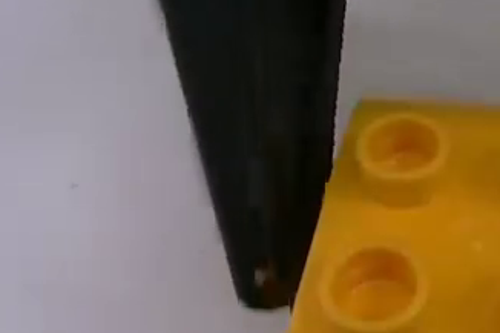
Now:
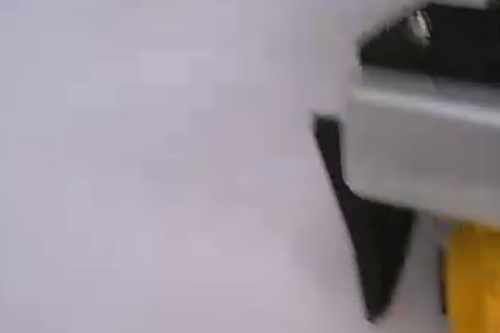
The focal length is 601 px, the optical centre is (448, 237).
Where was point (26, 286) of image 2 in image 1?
out of view
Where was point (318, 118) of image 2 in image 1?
moved
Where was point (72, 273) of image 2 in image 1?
out of view
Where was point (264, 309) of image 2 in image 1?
out of view
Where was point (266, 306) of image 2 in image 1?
out of view
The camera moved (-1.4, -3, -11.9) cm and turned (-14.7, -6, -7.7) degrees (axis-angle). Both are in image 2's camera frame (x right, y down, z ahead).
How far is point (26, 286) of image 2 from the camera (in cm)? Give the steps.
In image 1: out of view, so can't triangulate
Depth by eye ≈ 24.1 cm
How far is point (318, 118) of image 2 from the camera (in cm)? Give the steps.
In image 1: it moved, so can't triangulate
Depth by eye ≈ 19.0 cm
